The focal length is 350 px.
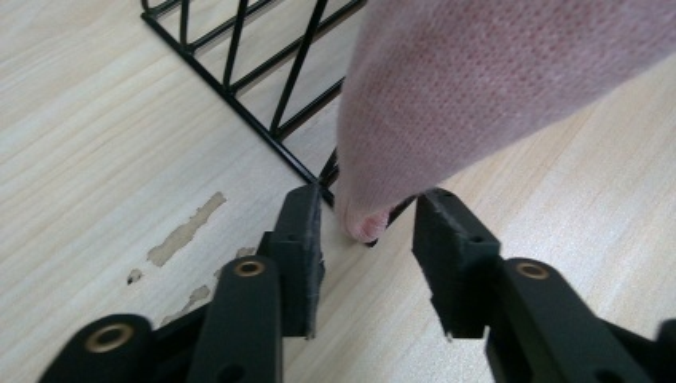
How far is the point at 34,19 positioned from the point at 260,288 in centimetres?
20.8

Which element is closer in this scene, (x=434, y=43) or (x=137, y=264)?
(x=434, y=43)

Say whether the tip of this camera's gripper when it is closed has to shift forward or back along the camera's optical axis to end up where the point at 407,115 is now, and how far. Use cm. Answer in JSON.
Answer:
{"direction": "back", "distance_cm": 3.8}

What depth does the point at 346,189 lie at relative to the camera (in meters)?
0.09

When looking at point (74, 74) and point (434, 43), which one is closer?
point (434, 43)

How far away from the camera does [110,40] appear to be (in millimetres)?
173

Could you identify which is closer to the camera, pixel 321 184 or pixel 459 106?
pixel 459 106

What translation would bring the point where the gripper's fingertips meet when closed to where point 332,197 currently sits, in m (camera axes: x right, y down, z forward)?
(-0.012, -0.005, 0.042)

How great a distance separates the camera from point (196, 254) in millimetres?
144

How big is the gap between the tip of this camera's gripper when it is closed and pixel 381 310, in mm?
53

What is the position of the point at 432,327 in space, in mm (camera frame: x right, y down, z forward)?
(39, 57, 144)

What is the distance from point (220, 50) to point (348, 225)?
0.12 meters

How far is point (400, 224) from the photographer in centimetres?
15.6

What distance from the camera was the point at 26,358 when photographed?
128 millimetres

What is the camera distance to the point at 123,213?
14.7 cm

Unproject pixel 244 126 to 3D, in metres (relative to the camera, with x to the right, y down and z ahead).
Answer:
(-0.044, -0.031, 0.164)

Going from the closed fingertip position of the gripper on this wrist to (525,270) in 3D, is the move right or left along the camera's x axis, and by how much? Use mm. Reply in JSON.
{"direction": "right", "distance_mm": 28}

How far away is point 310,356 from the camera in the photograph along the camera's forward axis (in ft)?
0.45

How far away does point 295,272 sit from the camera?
7.5 centimetres

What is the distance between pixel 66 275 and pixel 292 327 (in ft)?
0.38

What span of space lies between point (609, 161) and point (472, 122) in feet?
0.51

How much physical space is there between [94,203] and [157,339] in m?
0.12

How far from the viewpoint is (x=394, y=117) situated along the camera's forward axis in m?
0.08

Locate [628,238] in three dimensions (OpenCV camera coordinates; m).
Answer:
(0.138, 0.022, 0.163)

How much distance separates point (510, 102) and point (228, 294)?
6.2cm

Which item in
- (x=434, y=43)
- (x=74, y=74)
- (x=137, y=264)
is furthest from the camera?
(x=74, y=74)

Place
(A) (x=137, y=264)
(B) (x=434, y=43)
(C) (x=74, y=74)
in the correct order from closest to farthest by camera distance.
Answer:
(B) (x=434, y=43) → (A) (x=137, y=264) → (C) (x=74, y=74)
